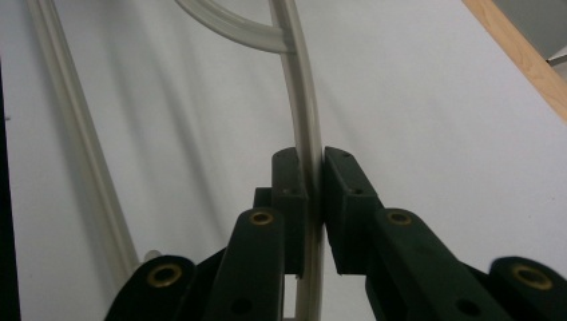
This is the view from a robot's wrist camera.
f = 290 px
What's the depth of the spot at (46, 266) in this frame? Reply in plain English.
The camera sees the spot at (46, 266) at a depth of 0.170 meters.

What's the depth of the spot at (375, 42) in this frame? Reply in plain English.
The camera sees the spot at (375, 42) at a depth of 0.311 meters.

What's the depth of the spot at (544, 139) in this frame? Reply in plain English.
The camera sees the spot at (544, 139) at a depth of 0.303 meters.

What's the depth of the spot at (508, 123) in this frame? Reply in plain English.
The camera sees the spot at (508, 123) at a depth of 0.302 meters.

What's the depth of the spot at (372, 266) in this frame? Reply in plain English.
The camera sees the spot at (372, 266) at a depth of 0.074 meters.

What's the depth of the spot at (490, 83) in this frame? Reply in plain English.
The camera sees the spot at (490, 83) at a depth of 0.322 meters.

